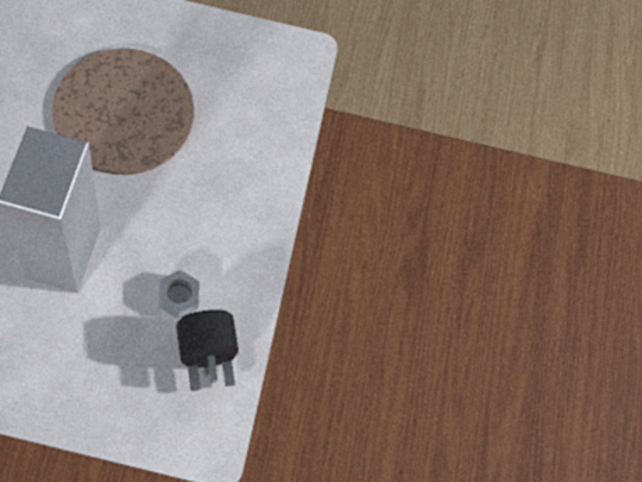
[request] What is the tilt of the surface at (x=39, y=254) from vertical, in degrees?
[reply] 0°
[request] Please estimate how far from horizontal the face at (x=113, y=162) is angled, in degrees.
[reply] 0°
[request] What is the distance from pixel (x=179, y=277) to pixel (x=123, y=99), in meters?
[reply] 0.14 m
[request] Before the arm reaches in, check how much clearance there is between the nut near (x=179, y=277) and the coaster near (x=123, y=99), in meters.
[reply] 0.08 m
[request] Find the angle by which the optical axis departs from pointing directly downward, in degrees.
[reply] 24°
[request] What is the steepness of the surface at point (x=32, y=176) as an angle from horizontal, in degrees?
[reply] 0°
